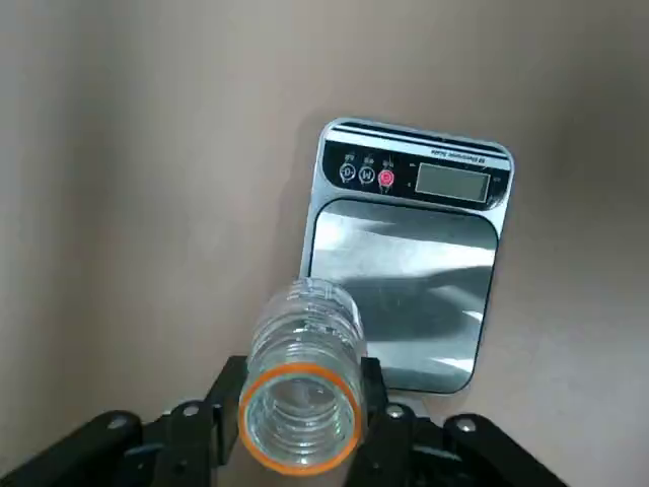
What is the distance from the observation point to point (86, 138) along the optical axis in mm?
297

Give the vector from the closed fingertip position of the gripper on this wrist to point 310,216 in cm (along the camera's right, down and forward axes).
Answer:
(-0.3, -7.4, 13.3)

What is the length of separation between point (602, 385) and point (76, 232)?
18.01 inches

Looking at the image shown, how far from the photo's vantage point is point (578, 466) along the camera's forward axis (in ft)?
1.148

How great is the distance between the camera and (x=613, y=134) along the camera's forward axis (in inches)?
12.06

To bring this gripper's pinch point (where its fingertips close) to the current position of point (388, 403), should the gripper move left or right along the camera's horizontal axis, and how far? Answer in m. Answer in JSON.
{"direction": "right", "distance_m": 0.026}

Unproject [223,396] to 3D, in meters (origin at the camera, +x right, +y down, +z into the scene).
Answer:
(-0.031, 0.045, 0.119)

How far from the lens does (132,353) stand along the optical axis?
12.77 inches

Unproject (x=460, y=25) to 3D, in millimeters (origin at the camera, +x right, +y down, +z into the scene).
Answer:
(101, -167, 292)

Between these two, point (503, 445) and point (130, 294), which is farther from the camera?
point (130, 294)

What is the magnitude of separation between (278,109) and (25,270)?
0.783 ft

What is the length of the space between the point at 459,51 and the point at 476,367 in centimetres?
25.5

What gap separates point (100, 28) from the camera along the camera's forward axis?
0.938 feet

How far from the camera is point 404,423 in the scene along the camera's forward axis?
102 mm

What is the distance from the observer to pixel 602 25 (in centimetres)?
29.4

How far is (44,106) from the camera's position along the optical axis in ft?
0.961

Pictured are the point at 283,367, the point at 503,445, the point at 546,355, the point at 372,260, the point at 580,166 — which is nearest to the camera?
the point at 503,445

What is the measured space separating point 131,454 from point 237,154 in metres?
0.240

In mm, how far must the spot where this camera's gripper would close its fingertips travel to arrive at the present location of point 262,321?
30

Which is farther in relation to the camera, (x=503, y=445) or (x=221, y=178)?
(x=221, y=178)

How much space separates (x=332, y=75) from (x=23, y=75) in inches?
9.00

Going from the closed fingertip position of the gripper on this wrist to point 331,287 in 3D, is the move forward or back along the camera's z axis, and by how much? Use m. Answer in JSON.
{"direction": "forward", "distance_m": 0.060}

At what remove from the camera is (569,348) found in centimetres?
33.3

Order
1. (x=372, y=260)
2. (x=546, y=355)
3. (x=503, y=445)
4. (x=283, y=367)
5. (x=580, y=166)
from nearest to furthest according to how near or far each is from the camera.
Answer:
(x=503, y=445) < (x=283, y=367) < (x=372, y=260) < (x=580, y=166) < (x=546, y=355)

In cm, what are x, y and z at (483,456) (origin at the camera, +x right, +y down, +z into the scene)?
(3.6, 4.7, 8.9)

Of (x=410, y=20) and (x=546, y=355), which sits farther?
(x=546, y=355)

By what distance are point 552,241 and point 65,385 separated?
420mm
